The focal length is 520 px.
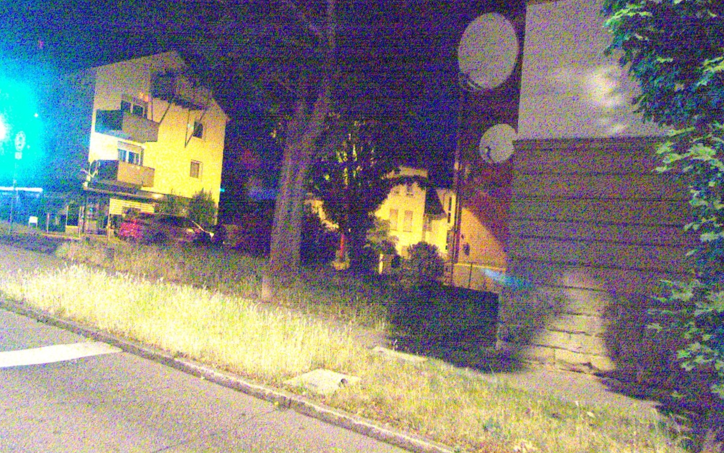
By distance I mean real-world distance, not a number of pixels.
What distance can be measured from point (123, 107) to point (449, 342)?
33.0 meters

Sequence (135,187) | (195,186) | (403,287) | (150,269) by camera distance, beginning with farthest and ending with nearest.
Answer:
1. (195,186)
2. (135,187)
3. (403,287)
4. (150,269)

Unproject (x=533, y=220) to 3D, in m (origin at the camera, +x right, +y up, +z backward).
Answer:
(2.33, 0.07, -7.40)

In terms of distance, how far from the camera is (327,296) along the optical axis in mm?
10637

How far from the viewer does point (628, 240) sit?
687 cm

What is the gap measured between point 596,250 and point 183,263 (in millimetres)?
9226

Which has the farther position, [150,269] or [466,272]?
[466,272]

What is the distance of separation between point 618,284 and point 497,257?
13785mm

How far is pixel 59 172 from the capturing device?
29.3 m

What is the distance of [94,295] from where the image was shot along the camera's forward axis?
7064 mm

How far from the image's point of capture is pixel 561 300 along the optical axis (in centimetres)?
709

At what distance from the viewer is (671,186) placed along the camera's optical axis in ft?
21.9

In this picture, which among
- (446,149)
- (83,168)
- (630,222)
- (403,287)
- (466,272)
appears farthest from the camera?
(446,149)

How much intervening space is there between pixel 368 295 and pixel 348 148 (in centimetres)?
1190

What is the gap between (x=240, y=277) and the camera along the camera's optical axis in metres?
11.3

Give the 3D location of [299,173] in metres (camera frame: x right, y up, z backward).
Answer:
(-1.46, 1.18, -12.00)

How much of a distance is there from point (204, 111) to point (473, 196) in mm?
21755

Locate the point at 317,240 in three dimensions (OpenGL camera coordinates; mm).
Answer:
(-1876, -578, -21548)

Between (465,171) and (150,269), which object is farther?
(465,171)

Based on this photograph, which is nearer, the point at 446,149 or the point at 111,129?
the point at 111,129

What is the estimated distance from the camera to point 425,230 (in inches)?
1742

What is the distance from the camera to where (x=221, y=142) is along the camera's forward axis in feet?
123

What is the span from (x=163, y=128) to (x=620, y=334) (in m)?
31.3
